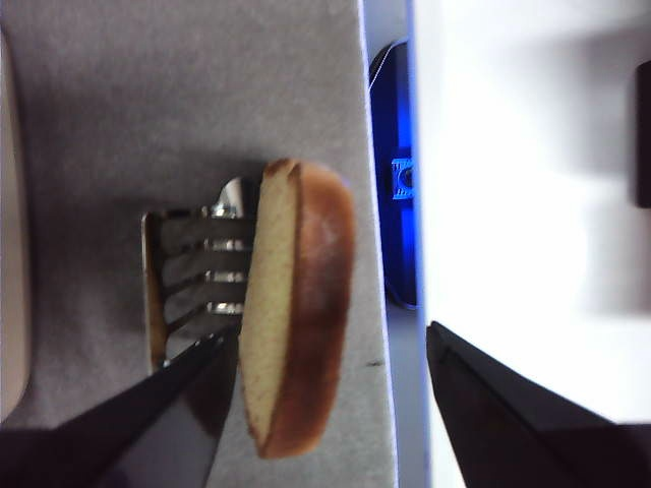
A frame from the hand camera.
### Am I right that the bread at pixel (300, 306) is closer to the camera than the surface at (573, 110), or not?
Yes

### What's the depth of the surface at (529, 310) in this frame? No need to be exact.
The z-distance from the camera to the surface at (529, 310) is 28 cm.

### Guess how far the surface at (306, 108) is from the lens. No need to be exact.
The distance between the lens and the surface at (306, 108) is 27 cm.

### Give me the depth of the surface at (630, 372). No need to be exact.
The scene depth at the surface at (630, 372) is 29 cm.

